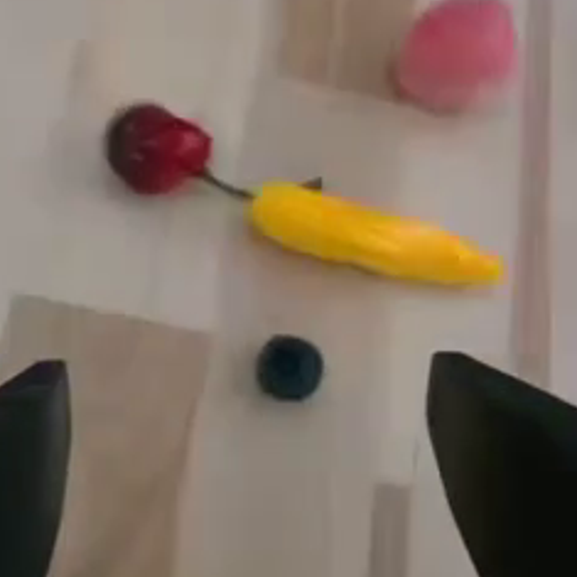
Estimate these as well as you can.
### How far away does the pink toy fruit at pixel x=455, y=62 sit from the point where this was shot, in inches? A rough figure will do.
8 in

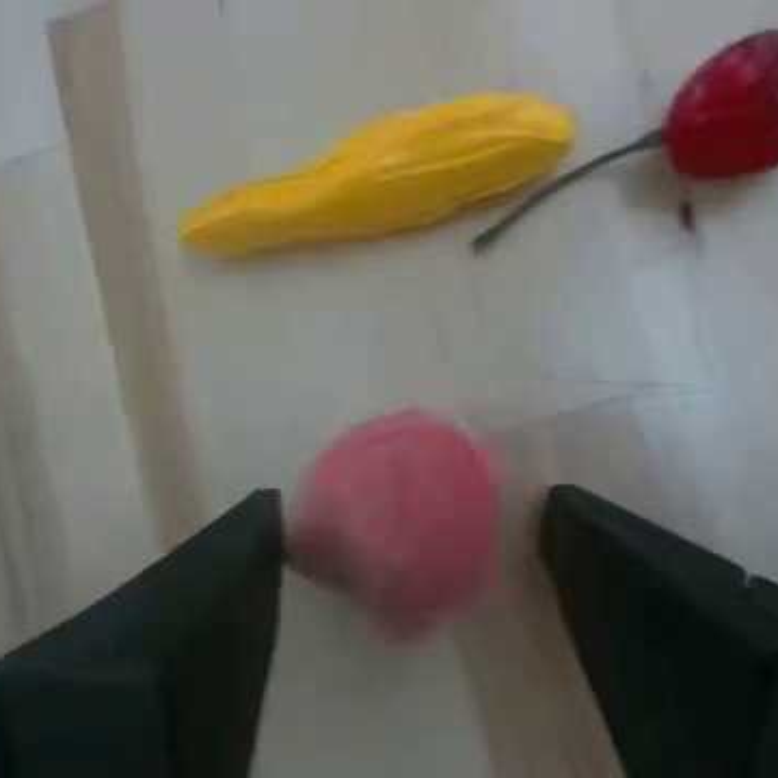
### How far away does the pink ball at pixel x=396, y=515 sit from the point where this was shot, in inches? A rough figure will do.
4 in

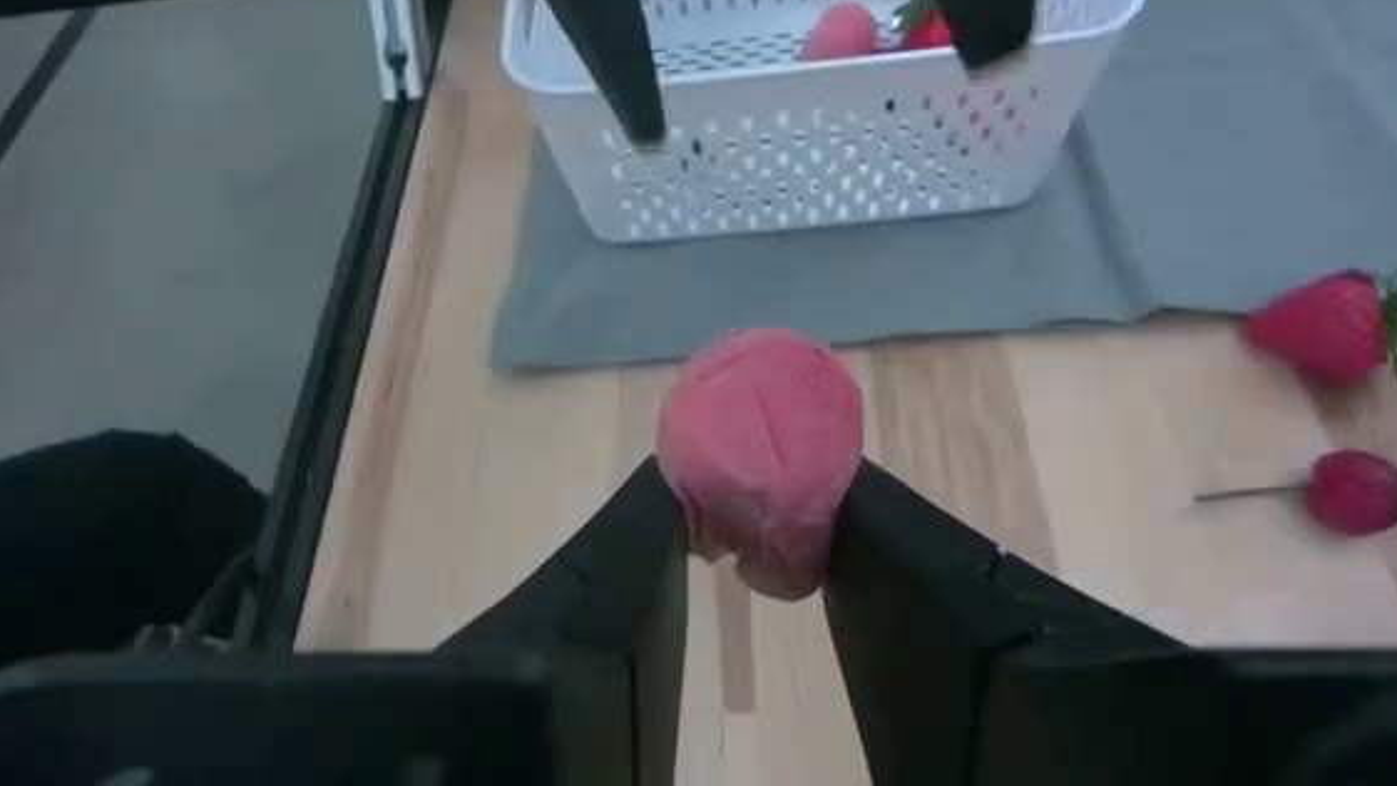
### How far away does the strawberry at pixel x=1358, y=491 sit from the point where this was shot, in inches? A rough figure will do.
9 in

